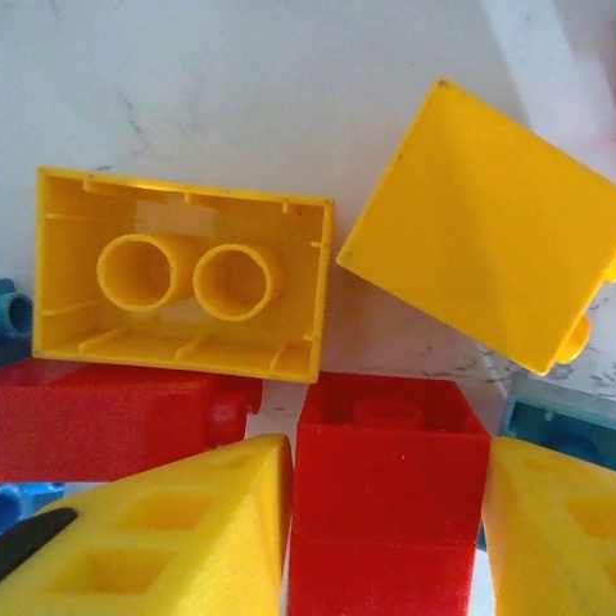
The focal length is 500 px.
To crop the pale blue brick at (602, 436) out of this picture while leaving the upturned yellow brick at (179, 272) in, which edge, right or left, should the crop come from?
Right.

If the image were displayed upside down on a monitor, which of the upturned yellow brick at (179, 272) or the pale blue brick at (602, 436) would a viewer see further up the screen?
The pale blue brick.

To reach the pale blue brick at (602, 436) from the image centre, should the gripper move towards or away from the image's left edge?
Away from.

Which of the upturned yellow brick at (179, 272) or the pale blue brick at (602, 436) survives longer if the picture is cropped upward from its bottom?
The upturned yellow brick.

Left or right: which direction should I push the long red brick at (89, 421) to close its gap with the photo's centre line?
Right.

